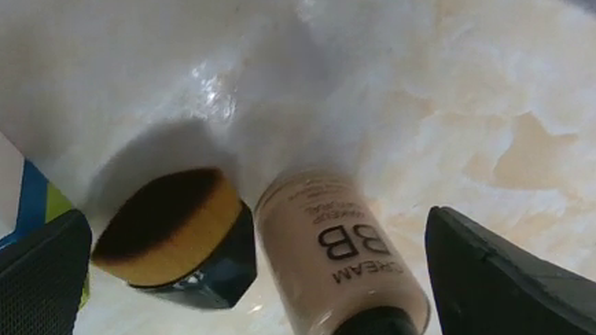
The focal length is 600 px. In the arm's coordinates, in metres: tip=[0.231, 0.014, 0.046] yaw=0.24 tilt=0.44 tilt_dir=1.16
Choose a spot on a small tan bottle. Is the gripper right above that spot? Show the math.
Small tan bottle: pixel (350, 290)
Where the gripper would land: (225, 154)
Error right in the picture ~ 0.020 m
Error up in the picture ~ -0.014 m
Picture right, in the arm's axes = (cos(yaw), sin(yaw)) = (cos(0.24), sin(0.24)) = (0.971, 0.238)
Picture up, in the arm's axes = (-sin(yaw), cos(yaw)) = (-0.238, 0.971)
Move = error right * picture right + error up * picture up = 0.020 * (0.971, 0.238) + (-0.014) * (-0.238, 0.971) = (0.023, -0.009) m
Goal = tip + move = (0.231, 0.014) + (0.023, -0.009) = (0.254, 0.005) m
Length of the move = sqrt(0.023**2 + (-0.009)**2) = 0.025 m
Lined up (within 0.02 m)? 0.025 >= 0.02, so no
